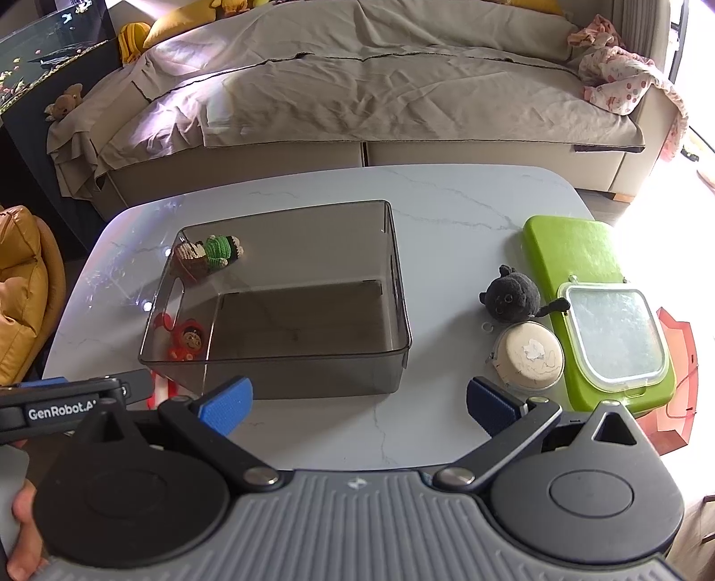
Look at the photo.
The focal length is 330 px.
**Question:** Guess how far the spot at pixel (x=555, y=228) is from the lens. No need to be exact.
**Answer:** 0.51m

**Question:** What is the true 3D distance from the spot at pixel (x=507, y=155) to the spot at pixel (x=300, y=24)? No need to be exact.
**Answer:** 1.07m

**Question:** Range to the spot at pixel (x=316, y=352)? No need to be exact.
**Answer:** 0.45m

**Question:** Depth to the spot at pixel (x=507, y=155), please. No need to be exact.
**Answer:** 1.01m

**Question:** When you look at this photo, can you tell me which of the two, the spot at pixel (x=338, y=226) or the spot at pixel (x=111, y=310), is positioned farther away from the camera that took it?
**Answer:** the spot at pixel (x=111, y=310)

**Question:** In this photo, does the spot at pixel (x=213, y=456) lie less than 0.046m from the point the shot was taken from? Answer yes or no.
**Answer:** no

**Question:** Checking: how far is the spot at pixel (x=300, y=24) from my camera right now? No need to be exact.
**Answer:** 1.09m

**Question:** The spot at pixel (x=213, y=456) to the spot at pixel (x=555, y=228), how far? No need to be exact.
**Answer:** 0.62m

